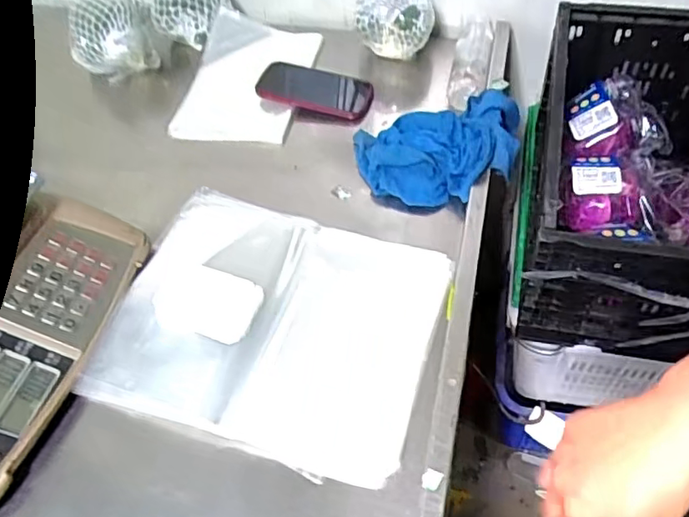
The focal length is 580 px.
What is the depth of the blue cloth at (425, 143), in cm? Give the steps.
Endpoints: (358, 172), (519, 124)
True span ≈ 22.2 cm
Apparent span = √((519 − 358)² + (172 − 124)²) = 168 px
Distance = focal length × true span ÷ apparent span = 580 × 22.2 ÷ 168 = 76.6 cm
